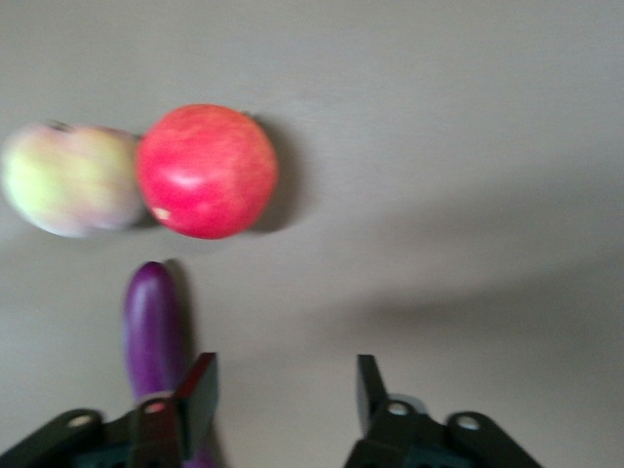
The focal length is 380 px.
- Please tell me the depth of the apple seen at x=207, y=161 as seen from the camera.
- 189 mm
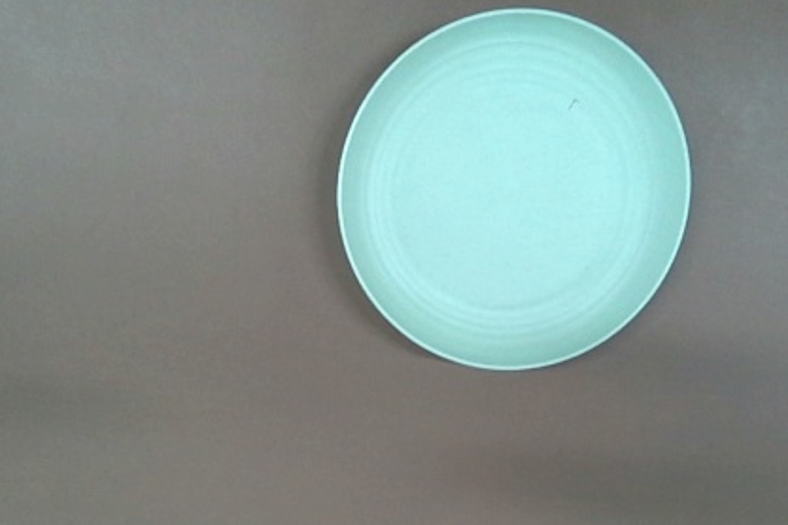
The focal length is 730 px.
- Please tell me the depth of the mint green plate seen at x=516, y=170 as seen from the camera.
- 479 mm
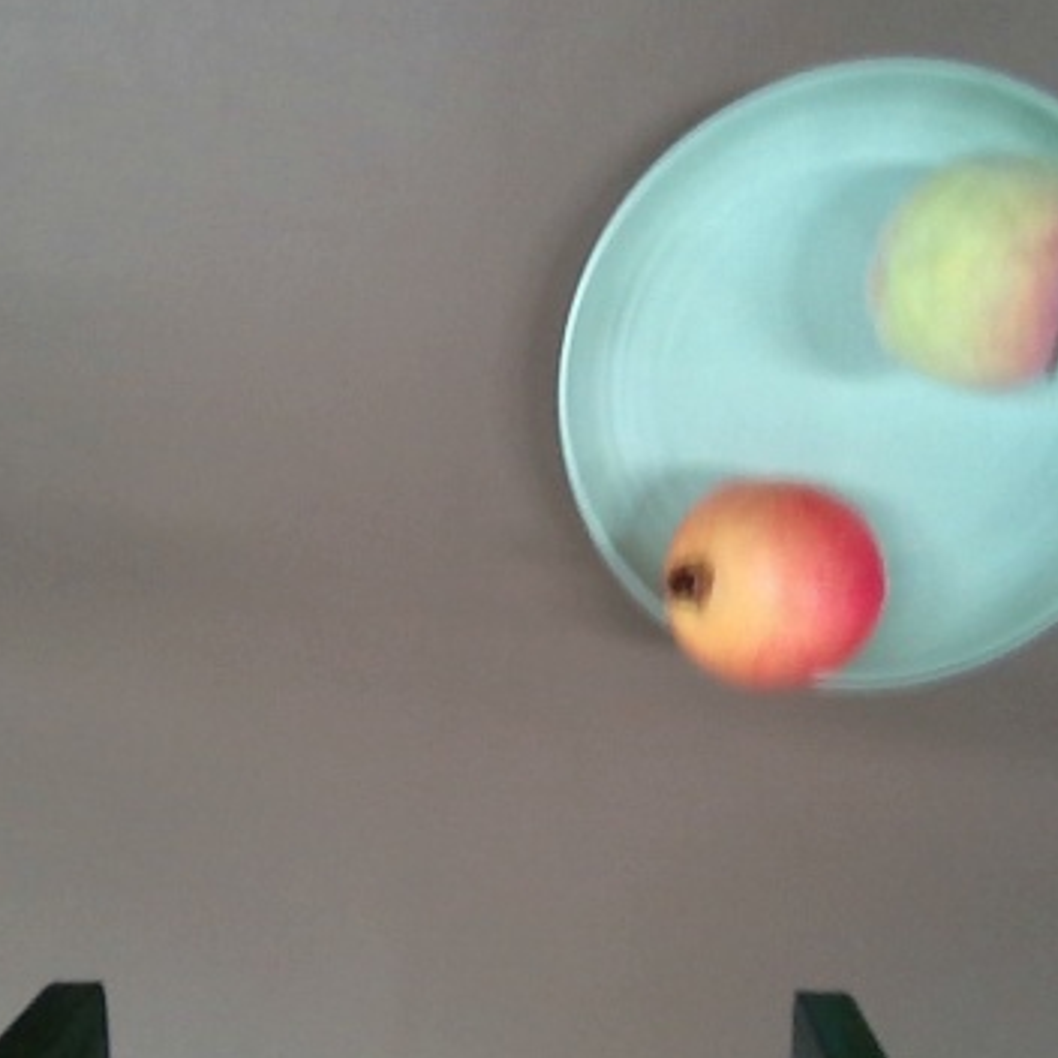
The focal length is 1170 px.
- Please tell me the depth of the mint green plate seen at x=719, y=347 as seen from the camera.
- 440 mm
